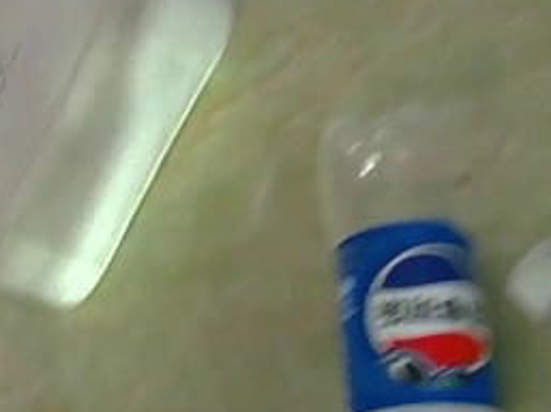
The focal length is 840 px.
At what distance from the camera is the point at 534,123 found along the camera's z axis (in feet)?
1.29

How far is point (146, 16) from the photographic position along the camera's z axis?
0.53 meters

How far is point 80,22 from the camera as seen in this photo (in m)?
0.52

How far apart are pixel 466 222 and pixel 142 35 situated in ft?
0.79

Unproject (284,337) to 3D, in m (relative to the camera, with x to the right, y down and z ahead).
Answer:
(0.004, 0.070, 0.444)

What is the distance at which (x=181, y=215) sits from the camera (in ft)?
1.77

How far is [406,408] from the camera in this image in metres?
0.31

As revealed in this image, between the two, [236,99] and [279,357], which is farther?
[236,99]

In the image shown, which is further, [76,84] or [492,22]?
[76,84]

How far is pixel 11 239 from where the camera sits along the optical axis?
0.52 meters

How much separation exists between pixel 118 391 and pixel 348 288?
9.03 inches

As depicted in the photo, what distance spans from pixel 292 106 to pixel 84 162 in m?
0.14

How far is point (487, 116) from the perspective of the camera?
41.1 cm

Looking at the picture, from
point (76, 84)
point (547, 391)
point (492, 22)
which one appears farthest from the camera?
point (76, 84)

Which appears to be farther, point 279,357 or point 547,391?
point 279,357

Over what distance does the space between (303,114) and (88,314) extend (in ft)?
0.68

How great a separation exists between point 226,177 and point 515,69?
18.3 cm

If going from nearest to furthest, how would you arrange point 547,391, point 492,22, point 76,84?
point 547,391 → point 492,22 → point 76,84

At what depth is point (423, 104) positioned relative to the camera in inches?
17.30

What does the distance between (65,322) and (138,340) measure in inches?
3.56

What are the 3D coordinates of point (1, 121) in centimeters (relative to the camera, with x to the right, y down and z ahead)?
(-18.8, -5.9, 56.1)

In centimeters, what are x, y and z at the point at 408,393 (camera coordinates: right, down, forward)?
(4.8, 7.0, 31.5)

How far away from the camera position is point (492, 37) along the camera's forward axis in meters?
0.43
